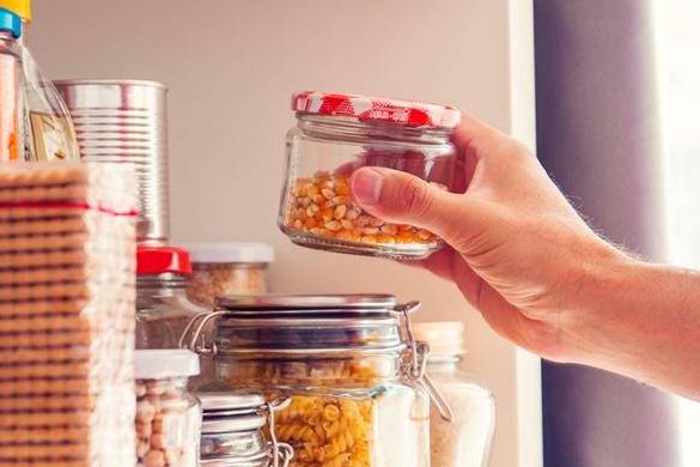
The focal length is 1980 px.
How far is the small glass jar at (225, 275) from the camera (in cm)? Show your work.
Opposite edges: (190, 257), (274, 257)
Physical size ≈ 4.9 cm
Size in the image = 274 − 190 = 84 px
Distance from the camera = focal length × physical size ÷ size in the image = 1980 × 4.9 ÷ 84 = 115.5 cm
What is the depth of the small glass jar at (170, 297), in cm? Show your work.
Opposite edges: (170, 245), (170, 348)
Physical size ≈ 5.8 cm
Size in the image = 348 − 245 = 103 px
Distance from the camera = focal length × physical size ÷ size in the image = 1980 × 5.8 ÷ 103 = 111.5 cm
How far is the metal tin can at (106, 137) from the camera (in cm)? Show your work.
Opposite edges: (138, 79), (138, 245)
Physical size ≈ 9.3 cm
Size in the image = 245 − 79 = 166 px
Distance from the camera = focal length × physical size ÷ size in the image = 1980 × 9.3 ÷ 166 = 110.9 cm
